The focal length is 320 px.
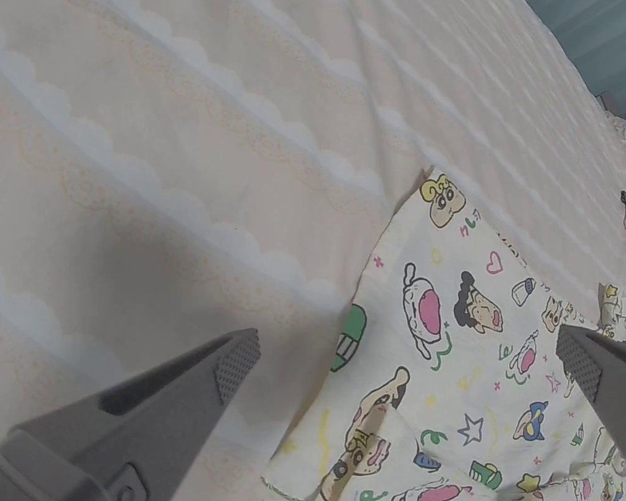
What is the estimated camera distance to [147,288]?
14.4 centimetres

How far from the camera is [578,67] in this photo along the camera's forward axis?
1018mm

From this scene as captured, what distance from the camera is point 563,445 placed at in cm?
23.5

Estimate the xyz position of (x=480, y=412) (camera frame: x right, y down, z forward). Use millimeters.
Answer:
(115, 128, 212)

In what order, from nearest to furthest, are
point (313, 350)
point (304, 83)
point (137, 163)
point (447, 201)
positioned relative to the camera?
1. point (137, 163)
2. point (313, 350)
3. point (304, 83)
4. point (447, 201)

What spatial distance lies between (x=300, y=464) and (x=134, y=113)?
18.5 centimetres

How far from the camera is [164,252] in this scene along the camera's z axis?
150mm

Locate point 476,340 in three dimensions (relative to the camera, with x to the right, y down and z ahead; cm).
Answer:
(11.9, 7.3, 22.4)

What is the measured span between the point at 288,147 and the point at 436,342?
0.512ft

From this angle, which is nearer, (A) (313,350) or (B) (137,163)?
(B) (137,163)

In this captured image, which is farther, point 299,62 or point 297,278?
point 299,62

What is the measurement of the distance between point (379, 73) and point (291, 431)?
26.0 cm

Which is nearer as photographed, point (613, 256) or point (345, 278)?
point (345, 278)

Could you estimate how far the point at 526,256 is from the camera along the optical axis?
291 millimetres

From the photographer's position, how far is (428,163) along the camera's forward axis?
0.246 m

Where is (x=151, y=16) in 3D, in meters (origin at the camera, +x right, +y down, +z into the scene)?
(-0.108, -0.131, 0.161)

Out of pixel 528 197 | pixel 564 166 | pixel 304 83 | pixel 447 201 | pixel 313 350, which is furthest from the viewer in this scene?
pixel 564 166

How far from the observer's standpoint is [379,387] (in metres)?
0.169

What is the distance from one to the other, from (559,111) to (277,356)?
71.7cm

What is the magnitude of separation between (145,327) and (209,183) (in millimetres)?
74

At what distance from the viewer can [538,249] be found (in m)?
0.307

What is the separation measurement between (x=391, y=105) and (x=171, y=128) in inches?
6.65

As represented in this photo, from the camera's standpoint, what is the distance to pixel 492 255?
254 mm
